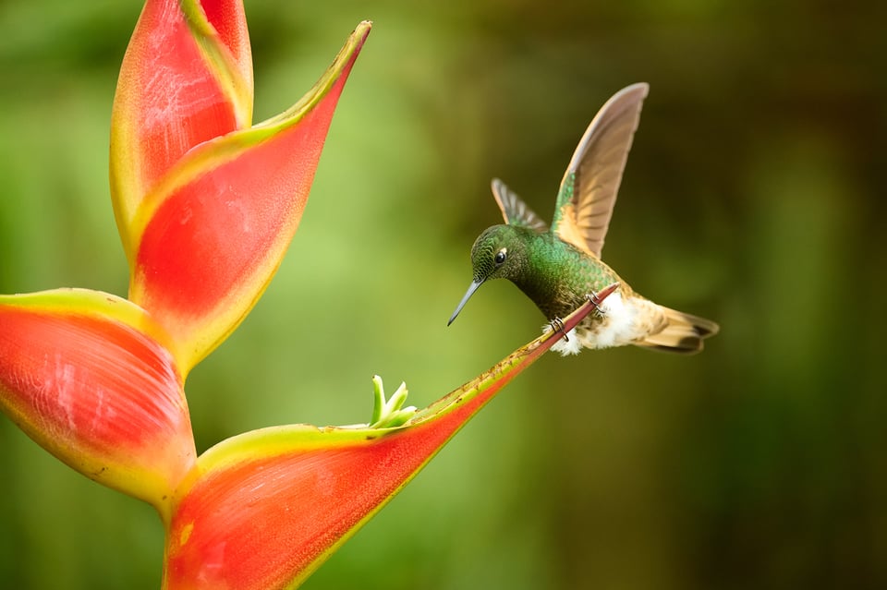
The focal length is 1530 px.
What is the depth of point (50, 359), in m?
0.36
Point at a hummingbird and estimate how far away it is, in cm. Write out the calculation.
Pixel: (580, 246)
Opposite edges: (599, 111), (602, 347)
Size in pixels = sqrt((602 - 599)**2 + (347 - 111)**2) = 236 px
Physical size ~ 8.7 cm
Depth = focal length * physical size / size in pixels = 1530 * 8.7 / 236 = 56.4 cm
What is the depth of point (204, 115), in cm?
38.1
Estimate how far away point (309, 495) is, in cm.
37.2
